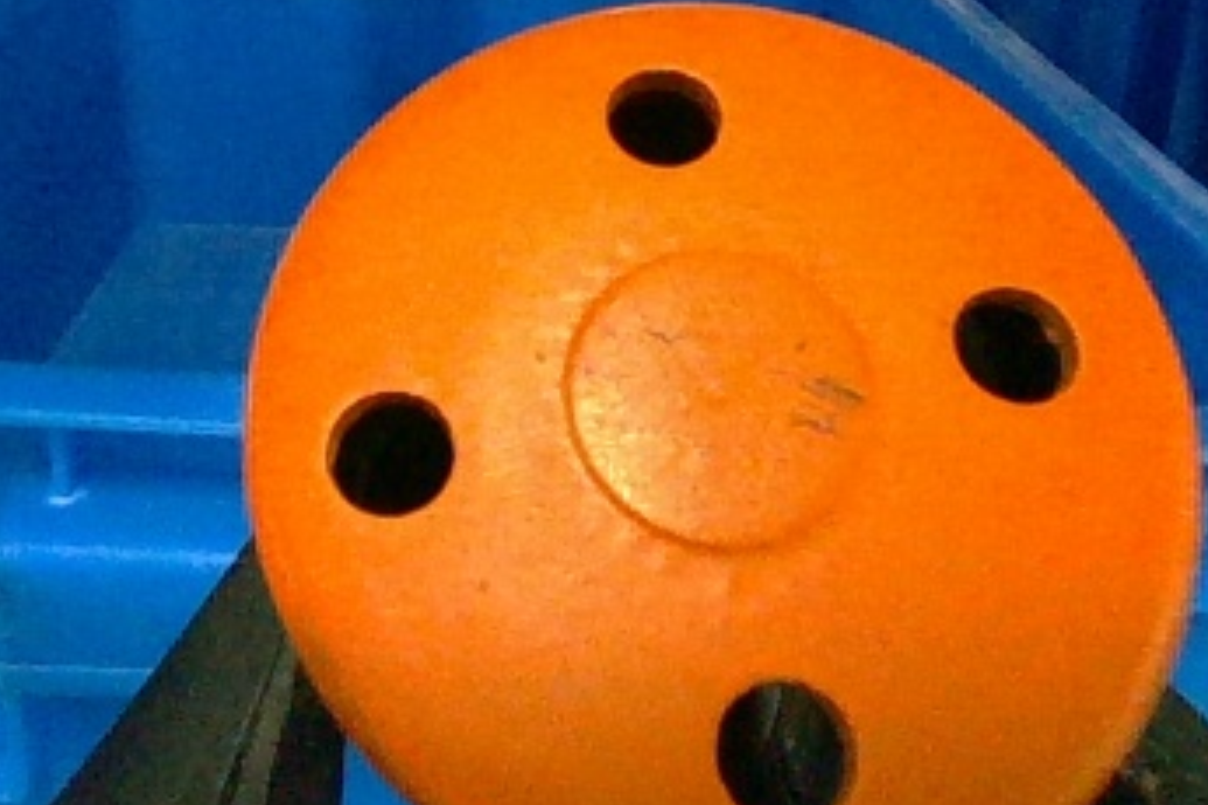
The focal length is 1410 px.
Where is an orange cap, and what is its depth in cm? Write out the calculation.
Location: (719, 467)
Opposite edges: (250, 474), (1195, 474)
Apparent size = 1195 - 250 = 945 px
Real size ~ 4.4 cm
Distance from the camera = focal length * real size / apparent size = 1410 * 4.4 / 945 = 6.6 cm
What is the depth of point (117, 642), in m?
0.199
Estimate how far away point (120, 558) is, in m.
0.192
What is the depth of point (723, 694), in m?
0.062
